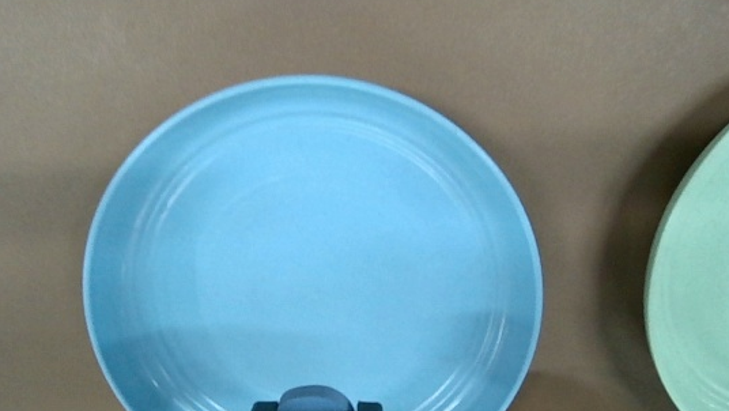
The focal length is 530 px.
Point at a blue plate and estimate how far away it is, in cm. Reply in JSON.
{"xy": [308, 229], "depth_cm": 23.8}
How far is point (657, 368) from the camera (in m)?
0.23
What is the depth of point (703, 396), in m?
0.24
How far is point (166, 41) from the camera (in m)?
0.22
